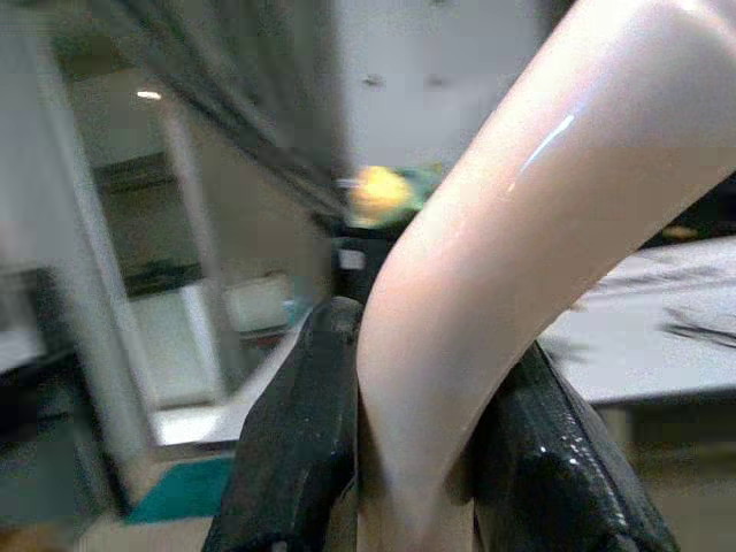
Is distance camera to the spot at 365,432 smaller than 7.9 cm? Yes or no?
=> yes
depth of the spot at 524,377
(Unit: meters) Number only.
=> 0.061
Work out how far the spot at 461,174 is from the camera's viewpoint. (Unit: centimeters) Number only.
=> 6.3
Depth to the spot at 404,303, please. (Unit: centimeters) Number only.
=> 6.2
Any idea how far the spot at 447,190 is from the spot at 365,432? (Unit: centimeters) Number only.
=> 3.5
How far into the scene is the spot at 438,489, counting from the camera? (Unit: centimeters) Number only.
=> 6.6
